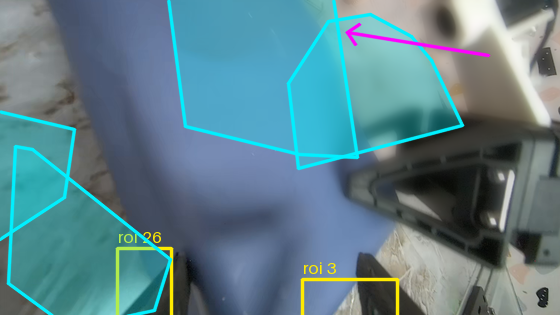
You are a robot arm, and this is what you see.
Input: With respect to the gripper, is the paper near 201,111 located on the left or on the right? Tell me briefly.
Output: From what I can see, left.
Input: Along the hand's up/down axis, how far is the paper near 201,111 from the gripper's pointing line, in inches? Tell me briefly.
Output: 1.8 inches up.
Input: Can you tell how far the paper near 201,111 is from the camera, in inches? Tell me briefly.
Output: Depth: 4.2 inches.
